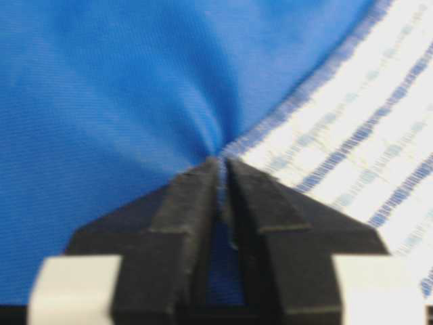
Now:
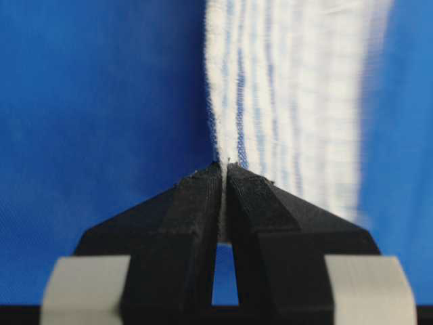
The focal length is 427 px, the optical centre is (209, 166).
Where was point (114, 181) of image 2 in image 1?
out of view
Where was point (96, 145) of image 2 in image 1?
out of view
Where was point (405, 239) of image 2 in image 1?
out of view
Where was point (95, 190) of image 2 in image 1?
out of view
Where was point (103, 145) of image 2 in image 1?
out of view
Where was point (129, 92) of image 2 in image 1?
out of view
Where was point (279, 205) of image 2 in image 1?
on the gripper
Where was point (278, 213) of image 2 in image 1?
on the gripper
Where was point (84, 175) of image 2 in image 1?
out of view
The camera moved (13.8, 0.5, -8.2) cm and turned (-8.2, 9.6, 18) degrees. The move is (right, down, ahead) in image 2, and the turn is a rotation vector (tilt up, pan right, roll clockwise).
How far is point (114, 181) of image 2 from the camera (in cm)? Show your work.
In image 1: out of view, so can't triangulate
Depth ≈ 24.2 cm
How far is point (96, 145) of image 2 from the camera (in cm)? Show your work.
In image 1: out of view, so can't triangulate
Depth ≈ 24.1 cm
